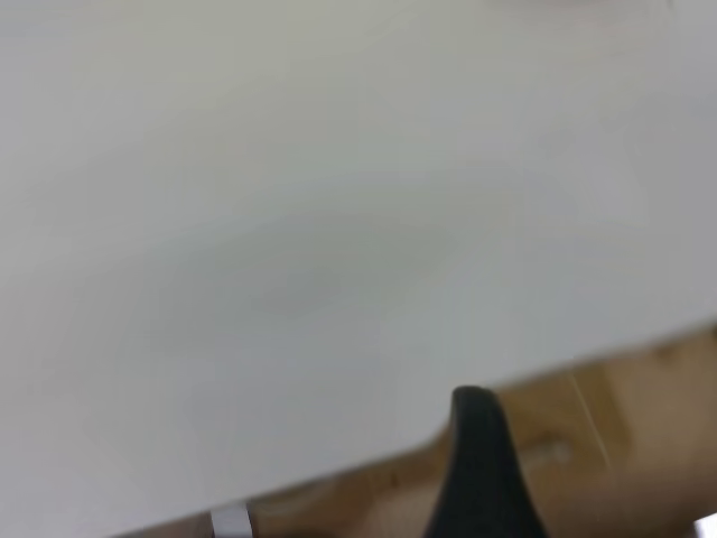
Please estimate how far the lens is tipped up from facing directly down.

approximately 18 degrees

